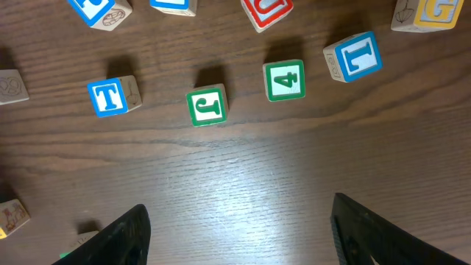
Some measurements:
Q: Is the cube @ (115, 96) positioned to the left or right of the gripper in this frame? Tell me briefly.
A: Pretty sure it's left.
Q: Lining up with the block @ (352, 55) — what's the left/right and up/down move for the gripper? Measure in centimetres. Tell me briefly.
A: Adjust 9.0 centimetres right and 4.9 centimetres up.
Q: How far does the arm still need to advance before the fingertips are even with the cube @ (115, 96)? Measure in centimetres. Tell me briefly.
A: 12.3 centimetres or so.
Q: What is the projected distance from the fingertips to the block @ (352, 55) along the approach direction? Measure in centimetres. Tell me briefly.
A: Roughly 11.9 centimetres ahead of the tips.
